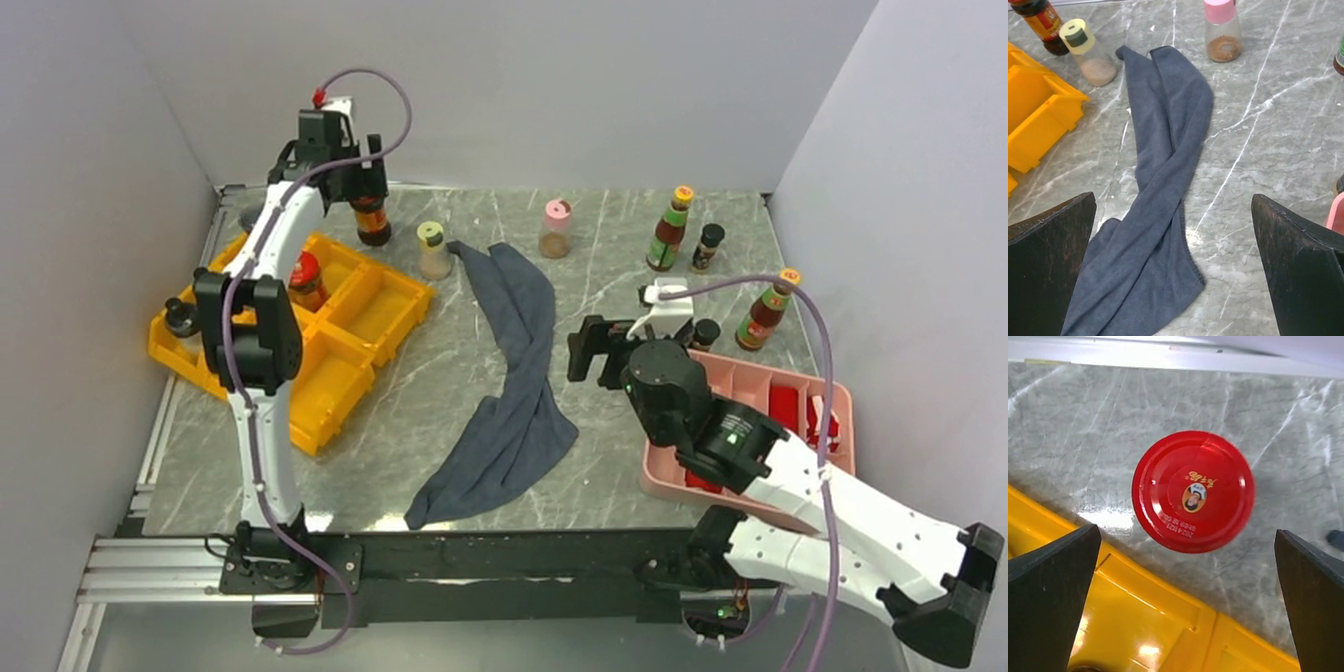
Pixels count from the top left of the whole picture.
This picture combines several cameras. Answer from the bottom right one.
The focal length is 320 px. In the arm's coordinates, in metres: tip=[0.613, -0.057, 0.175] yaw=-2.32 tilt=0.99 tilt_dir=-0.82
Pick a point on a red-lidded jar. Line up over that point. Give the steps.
Red-lidded jar: pixel (1193, 492)
Going straight down, the gripper lands at: (1185, 534)
Error right in the image ~ 0.004 m
Error up in the image ~ 0.022 m
Image right, in the arm's axes = (cos(yaw), sin(yaw)) = (cos(-2.32), sin(-2.32)) = (-0.681, -0.732)
Image up, in the arm's axes = (-sin(yaw), cos(yaw)) = (0.732, -0.681)
Move = error right * image right + error up * image up = 0.004 * (-0.681, -0.732) + 0.022 * (0.732, -0.681) = (0.013, -0.018) m
Goal = tip + move = (0.613, -0.057) + (0.013, -0.018) = (0.626, -0.075) m
Distance to move = sqrt(0.013**2 + (-0.018)**2) = 0.022 m
Already lined up (within 0.02 m)? 0.022 >= 0.02, so no
